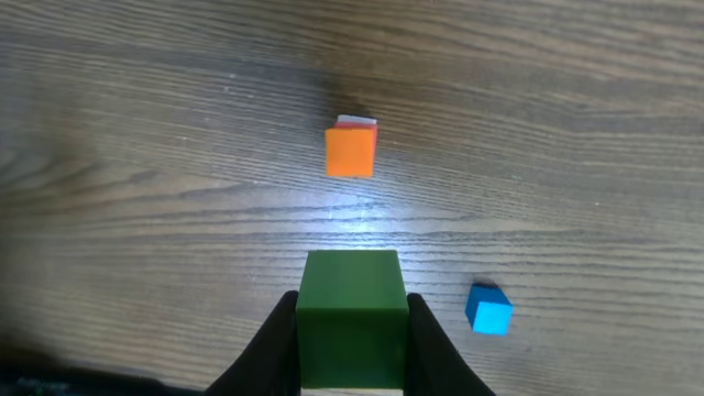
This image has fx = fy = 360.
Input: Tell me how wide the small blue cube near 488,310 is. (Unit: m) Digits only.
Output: 0.033
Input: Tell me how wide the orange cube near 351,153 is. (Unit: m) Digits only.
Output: 0.030
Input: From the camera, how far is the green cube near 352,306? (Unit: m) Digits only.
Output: 0.087
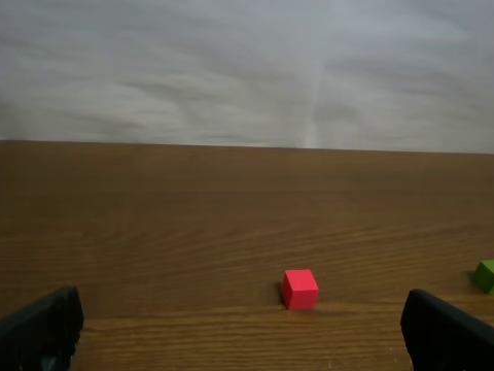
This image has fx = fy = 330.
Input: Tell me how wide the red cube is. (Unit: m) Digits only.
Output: 0.036
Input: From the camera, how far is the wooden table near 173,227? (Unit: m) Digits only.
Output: 0.414
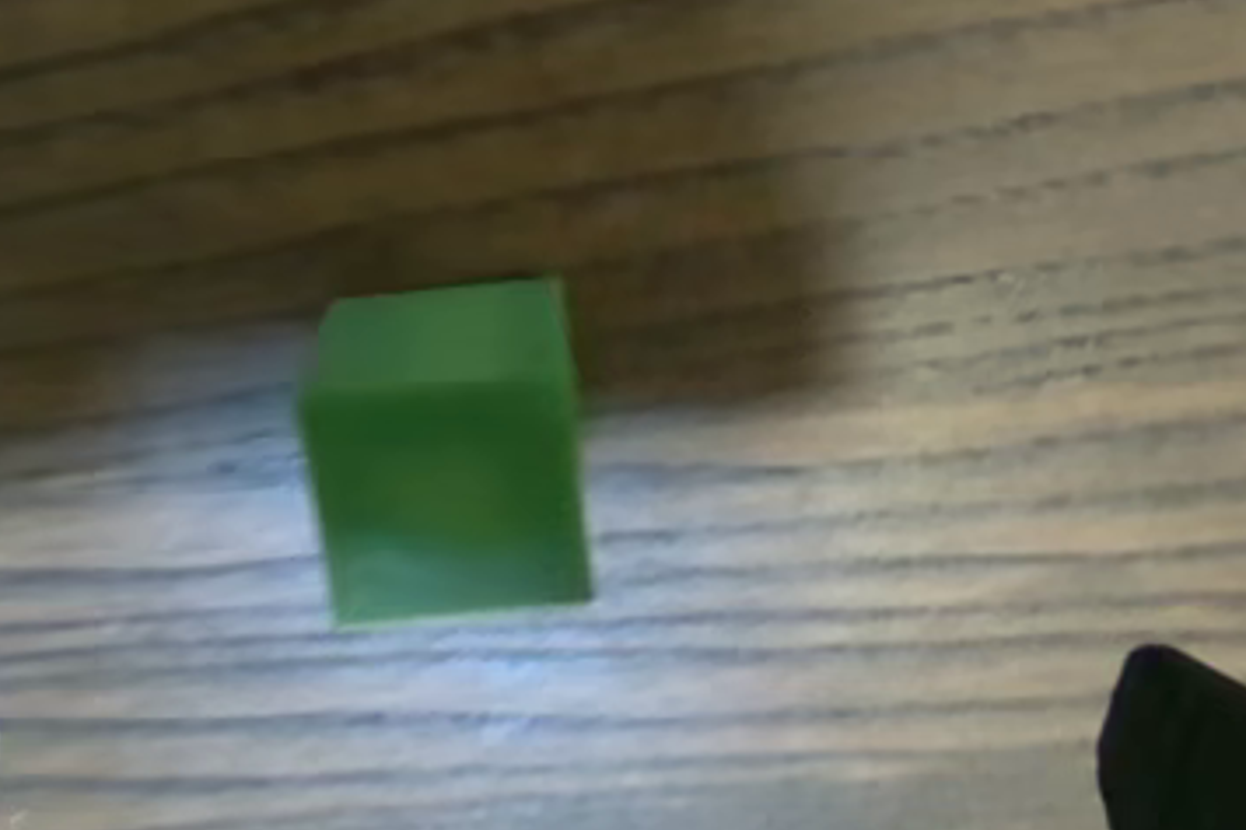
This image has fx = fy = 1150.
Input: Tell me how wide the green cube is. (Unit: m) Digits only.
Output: 0.026
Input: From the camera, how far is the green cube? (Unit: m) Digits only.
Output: 0.109
